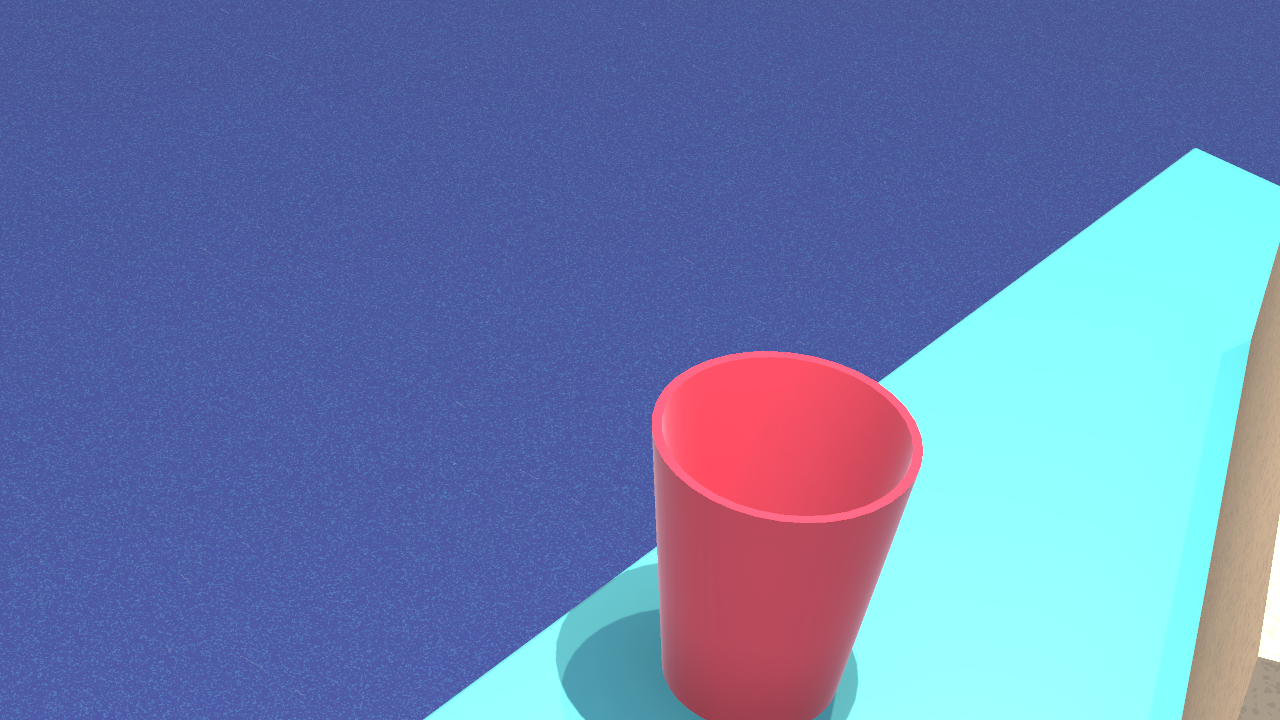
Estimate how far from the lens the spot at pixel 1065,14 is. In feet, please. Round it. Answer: Roughly 10 feet from the viewpoint.
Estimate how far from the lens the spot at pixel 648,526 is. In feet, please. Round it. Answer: Roughly 7 feet from the viewpoint.
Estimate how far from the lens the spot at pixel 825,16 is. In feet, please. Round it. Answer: Roughly 10 feet from the viewpoint.
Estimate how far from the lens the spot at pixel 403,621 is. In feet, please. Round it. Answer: Roughly 7 feet from the viewpoint.
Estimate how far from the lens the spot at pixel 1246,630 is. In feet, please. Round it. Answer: Roughly 2 feet from the viewpoint.
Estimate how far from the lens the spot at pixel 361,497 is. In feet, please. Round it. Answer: Roughly 7 feet from the viewpoint.
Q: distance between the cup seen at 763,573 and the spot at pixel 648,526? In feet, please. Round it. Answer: roughly 5 feet
